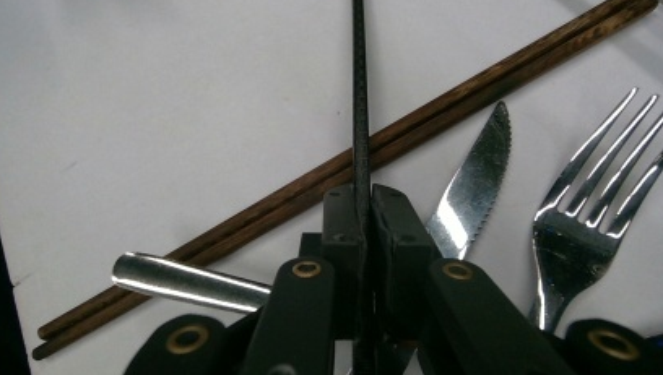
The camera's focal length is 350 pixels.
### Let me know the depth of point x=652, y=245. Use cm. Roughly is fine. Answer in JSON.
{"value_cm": 11}

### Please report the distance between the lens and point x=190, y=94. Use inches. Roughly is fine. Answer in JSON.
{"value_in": 6}

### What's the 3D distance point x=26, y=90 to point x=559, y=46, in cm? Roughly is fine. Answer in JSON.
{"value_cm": 22}

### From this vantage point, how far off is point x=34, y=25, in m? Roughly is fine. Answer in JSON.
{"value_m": 0.17}

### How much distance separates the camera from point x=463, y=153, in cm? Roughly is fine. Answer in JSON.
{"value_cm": 12}

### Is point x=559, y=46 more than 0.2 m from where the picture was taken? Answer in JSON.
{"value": false}

